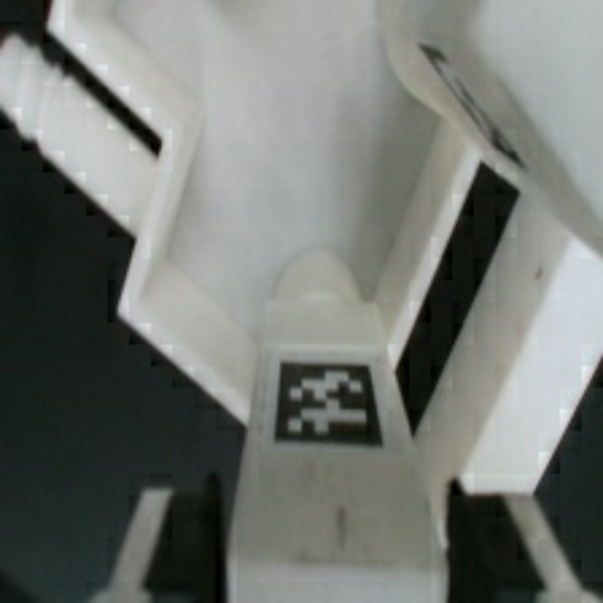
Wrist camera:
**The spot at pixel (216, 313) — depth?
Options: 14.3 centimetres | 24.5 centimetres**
14.3 centimetres

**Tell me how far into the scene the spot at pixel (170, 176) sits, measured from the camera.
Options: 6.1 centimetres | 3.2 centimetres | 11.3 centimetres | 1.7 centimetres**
11.3 centimetres

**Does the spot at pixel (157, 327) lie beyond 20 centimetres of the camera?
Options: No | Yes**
No

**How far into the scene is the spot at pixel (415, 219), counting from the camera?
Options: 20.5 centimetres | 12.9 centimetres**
12.9 centimetres

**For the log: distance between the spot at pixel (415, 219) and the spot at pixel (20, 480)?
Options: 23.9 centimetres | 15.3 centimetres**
15.3 centimetres

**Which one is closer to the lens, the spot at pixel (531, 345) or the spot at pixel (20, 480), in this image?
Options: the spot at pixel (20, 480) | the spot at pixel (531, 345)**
the spot at pixel (531, 345)

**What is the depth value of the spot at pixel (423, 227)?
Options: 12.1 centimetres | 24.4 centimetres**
12.1 centimetres

